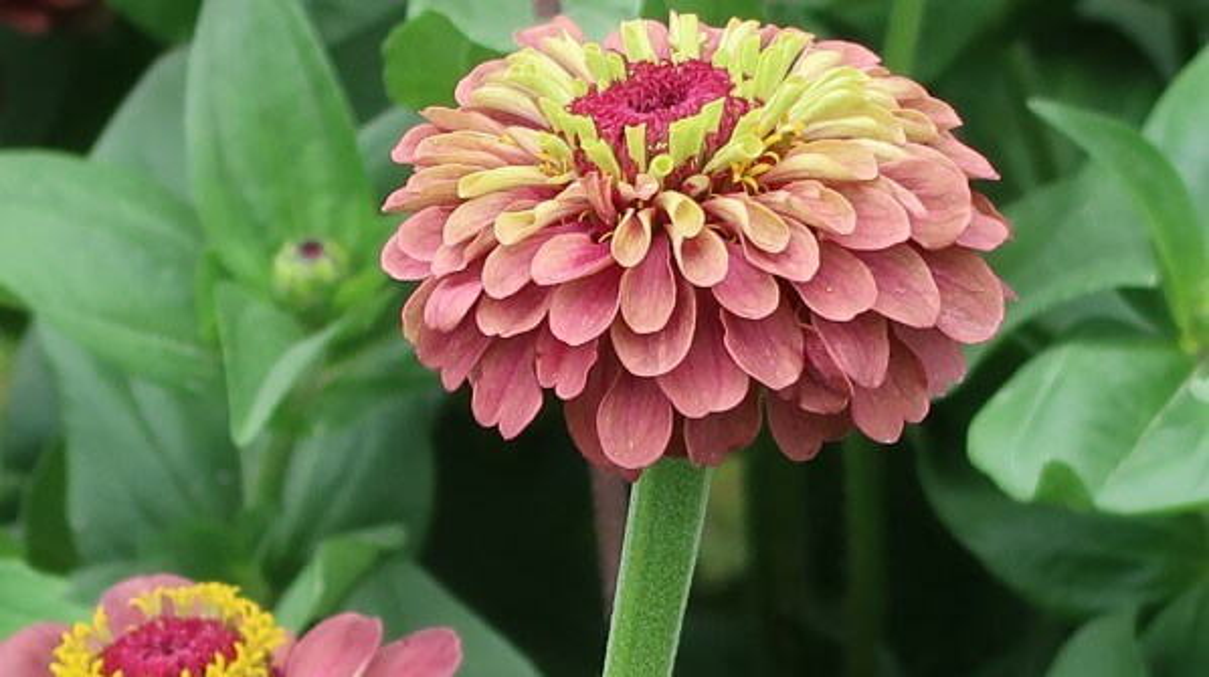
How far back from the lens is point (x=27, y=269)? (Unit: cm) Roughly is fine.
=> About 50 cm.
Say whether point (x=140, y=251) sits closer to the lens than the pink petal seen at (x=706, y=370) does.
=> No.
Say whether the dark red flower center seen at (x=660, y=104) is located less than 15 cm from the camera that shot this.
=> No.
